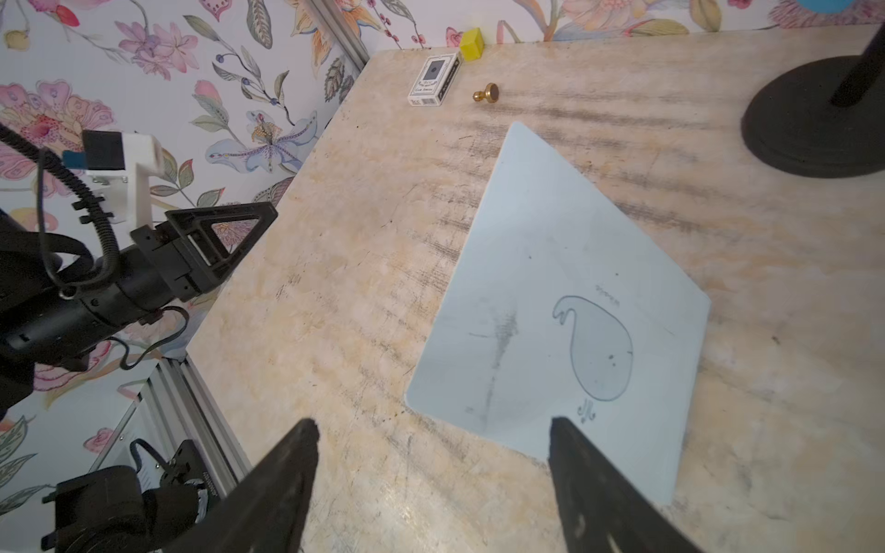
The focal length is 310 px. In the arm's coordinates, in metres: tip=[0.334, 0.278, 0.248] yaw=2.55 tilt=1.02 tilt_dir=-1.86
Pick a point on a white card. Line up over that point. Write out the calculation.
White card: pixel (569, 325)
Spot straight below the gripper: (490, 442)
Gap right in the picture ≈ 0.042 m
Gap up in the picture ≈ 0.054 m
Picture right, in the arm's axes = (cos(yaw), sin(yaw)) = (cos(2.55), sin(2.55)) = (-0.830, 0.558)
Picture up, in the arm's axes = (-sin(yaw), cos(yaw)) = (-0.558, -0.830)
Move = gap right · picture right + gap up · picture up = 0.042 · (-0.830, 0.558) + 0.054 · (-0.558, -0.830) = (-0.065, -0.021) m
New position = tip + move = (0.334, 0.278) + (-0.065, -0.021) = (0.269, 0.257) m
Length of the move = √((-0.065)² + (-0.021)²) = 0.068 m
Lined up to begin with (within 0.02 m)? 0.068 ≥ 0.02, so no
